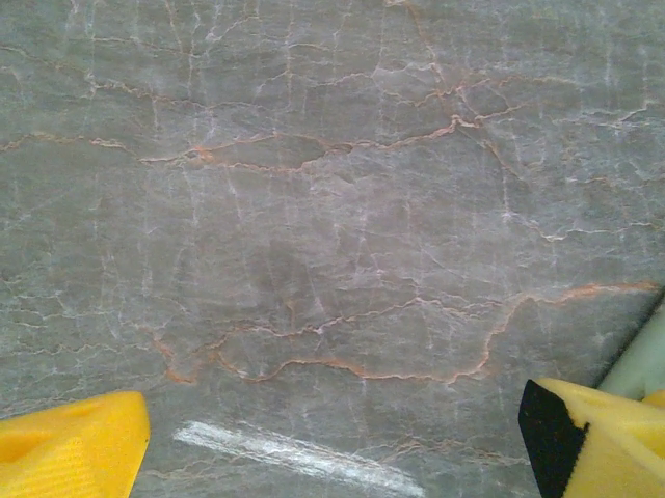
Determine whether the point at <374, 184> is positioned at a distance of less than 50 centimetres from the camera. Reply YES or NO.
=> YES
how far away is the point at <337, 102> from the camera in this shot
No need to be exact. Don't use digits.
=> twenty centimetres
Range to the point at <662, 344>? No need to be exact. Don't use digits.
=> twenty centimetres
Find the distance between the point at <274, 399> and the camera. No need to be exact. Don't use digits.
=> nineteen centimetres
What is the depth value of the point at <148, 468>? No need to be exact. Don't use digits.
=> eighteen centimetres
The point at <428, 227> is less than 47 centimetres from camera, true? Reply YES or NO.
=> YES
